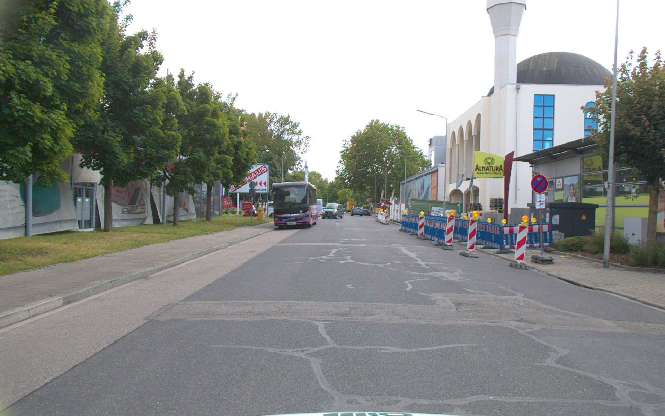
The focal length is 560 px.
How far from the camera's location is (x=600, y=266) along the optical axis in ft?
55.3

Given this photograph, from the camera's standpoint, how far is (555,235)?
78.7 ft

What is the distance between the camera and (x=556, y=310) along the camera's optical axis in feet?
29.9

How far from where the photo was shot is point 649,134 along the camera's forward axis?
17.0 m

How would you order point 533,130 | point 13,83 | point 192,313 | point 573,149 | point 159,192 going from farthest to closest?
1. point 533,130
2. point 159,192
3. point 573,149
4. point 13,83
5. point 192,313

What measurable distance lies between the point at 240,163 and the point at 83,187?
48.9 feet

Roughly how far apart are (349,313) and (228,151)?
3219cm

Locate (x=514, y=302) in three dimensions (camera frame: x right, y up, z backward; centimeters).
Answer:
(304, -161, -966)

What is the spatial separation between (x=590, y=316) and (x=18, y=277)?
34.7 ft

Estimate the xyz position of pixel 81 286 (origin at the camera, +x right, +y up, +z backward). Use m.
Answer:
(-4.77, -1.45, -10.43)

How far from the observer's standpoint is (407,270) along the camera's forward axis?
1366 centimetres

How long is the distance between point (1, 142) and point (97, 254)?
452 centimetres

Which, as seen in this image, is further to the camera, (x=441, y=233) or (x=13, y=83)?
(x=441, y=233)

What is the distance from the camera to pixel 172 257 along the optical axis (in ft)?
53.1

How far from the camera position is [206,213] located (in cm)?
5054

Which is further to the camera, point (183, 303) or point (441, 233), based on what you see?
point (441, 233)

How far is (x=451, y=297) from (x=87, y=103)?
33.5ft

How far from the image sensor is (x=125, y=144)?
23590mm

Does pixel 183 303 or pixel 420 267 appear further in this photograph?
pixel 420 267

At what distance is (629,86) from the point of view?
17.8m

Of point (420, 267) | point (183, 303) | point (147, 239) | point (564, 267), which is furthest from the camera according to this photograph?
point (147, 239)

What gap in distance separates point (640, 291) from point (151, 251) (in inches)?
532

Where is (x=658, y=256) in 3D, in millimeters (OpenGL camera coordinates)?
(9653, -1471, -16819)
